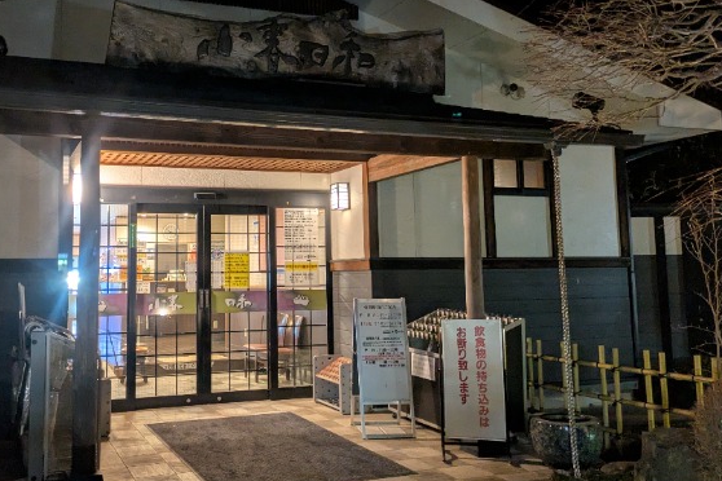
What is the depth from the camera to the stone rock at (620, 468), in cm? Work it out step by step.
Opposite edges: (600, 468), (635, 466)
Real size across the view ≈ 31.6 cm
Apparent size = √((635 − 600)² + (468 − 466)²) = 35 px
Focal length ≈ 670 px
Depth = focal length × real size / apparent size = 670 × 31.6 / 35 = 604.9 cm
